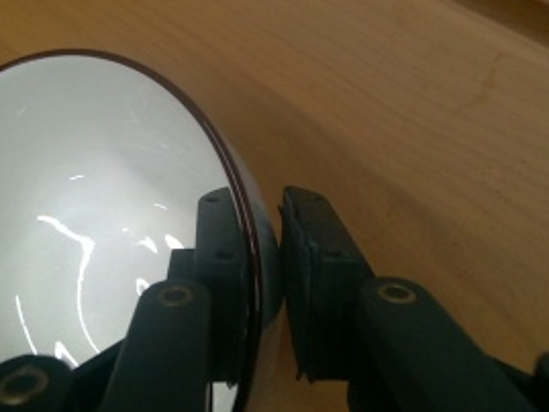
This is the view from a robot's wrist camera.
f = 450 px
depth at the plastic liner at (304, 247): plastic liner not visible
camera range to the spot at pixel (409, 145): 153 mm
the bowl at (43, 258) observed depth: 122 mm
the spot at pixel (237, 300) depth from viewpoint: 69 mm
